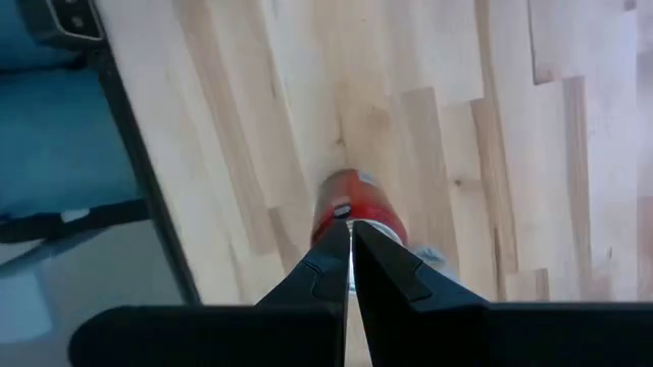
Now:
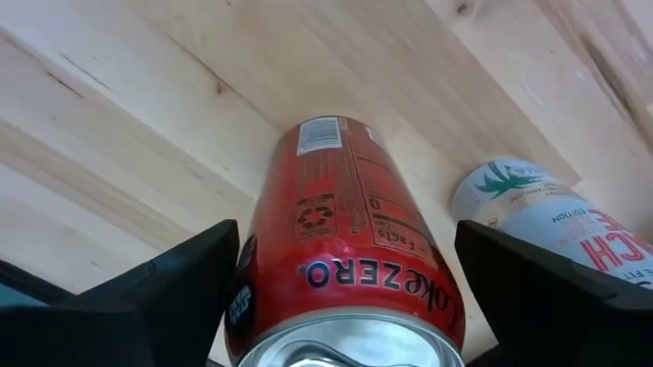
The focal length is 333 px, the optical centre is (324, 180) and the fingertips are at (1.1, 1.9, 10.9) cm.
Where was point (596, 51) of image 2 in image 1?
[497, 238]
